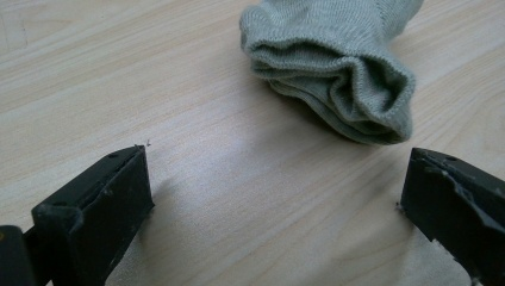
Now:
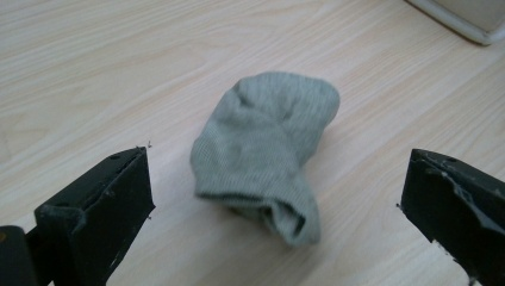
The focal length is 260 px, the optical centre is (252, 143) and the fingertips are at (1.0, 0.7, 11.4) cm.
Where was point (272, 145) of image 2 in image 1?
[352, 0]
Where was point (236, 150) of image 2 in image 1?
[300, 10]
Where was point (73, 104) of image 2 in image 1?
out of view
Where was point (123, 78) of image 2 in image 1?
out of view
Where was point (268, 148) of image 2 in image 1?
[347, 3]
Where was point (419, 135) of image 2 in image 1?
out of view
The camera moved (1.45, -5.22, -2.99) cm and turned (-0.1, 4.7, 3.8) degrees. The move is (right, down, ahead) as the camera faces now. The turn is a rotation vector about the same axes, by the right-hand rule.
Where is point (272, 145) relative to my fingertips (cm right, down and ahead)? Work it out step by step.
Match in image 1: (352, 0)
Lens distortion: small
Corrected for the turn = (352, 0) rotated by (0.1, -4.7, -3.8) degrees = (319, -2)
Shift in y = -2 - 145 = -147 px
Pixels from centre = -2 - 143 = -145 px
Depth = (focal length · move down - pixels from centre · move ahead) / shift = (260 · (-5.22) - (-145) · (-2.99)) / (-147) = (-1357.2 - 433.55) / (-147) = -1790.75 / (-147) = 12.2 cm
Right of the camera = (x - centre x) · depth / focal length = (272 - 252) · 12.2 / 260 = 0.9 cm
Down from the camera = (y - centre y) · depth / focal length = (145 - 143) · 12.2 / 260 = 0.1 cm
Offset = (right, down, depth) - fingertips = (0.9, 0.1, 12.2) - (1.0, 0.7, 11.4) = (-0.1, -0.6, 0.8) cm
Is that point where the fingertips would close? maybe
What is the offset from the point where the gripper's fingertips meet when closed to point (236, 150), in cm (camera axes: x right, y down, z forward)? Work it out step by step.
Match in image 1: (300, 10)
Lens distortion: small
Corrected for the turn = (300, 10) rotated by (0.1, -4.7, -3.8) degrees = (269, 9)
Shift in y = 9 - 150 = -141 px
Pixels from centre = 9 - 143 = -134 px
Depth = (focal length · move down - pixels from centre · move ahead) / shift = (260 · (-5.22) - (-134) · (-2.99)) / (-141) = (-1357.2 - 400.66) / (-141) = -1757.86 / (-141) = 12.5 cm
Right of the camera = (x - centre x) · depth / focal length = (236 - 252) · 12.5 / 260 = -0.8 cm
Down from the camera = (y - centre y) · depth / focal length = (150 - 143) · 12.5 / 260 = 0.3 cm
Offset = (right, down, depth) - fingertips = (-0.8, 0.3, 12.5) - (1.0, 0.7, 11.4) = (-1.8, -0.4, 1.1) cm
Is that point where the fingertips would close? maybe
